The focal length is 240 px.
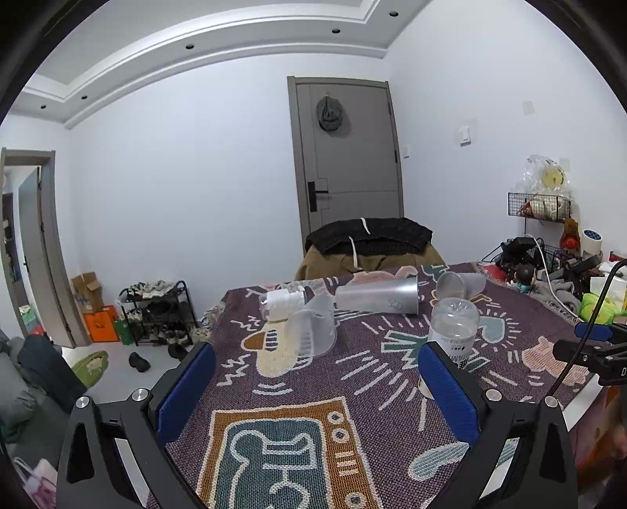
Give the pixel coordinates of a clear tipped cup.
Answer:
(314, 329)

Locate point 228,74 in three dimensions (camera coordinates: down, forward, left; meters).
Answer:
(-1.630, 1.395, 0.718)

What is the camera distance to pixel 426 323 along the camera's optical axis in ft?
1.495

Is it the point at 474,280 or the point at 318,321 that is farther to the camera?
the point at 474,280

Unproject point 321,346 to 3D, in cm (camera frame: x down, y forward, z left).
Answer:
(12.7, 39.8, -1.0)

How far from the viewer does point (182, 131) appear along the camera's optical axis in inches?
58.36

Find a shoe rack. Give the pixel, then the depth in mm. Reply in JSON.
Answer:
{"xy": [159, 309], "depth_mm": 1662}

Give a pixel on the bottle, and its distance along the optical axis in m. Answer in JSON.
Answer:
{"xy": [453, 333], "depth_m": 0.232}

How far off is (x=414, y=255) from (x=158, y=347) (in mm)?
2047

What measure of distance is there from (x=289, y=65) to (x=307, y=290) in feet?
6.402

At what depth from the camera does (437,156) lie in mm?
1315

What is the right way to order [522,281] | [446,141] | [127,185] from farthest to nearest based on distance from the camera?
[127,185]
[446,141]
[522,281]

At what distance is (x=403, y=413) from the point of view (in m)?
0.254

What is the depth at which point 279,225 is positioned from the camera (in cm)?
184.4

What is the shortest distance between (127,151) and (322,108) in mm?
1700

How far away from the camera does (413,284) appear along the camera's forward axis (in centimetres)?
46.6

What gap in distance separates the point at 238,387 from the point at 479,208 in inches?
53.47

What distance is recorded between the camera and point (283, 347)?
1.422ft

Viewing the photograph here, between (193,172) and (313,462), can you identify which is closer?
(313,462)

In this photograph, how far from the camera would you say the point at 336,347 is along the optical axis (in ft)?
1.380

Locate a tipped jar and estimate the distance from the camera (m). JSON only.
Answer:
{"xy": [280, 305], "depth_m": 0.518}
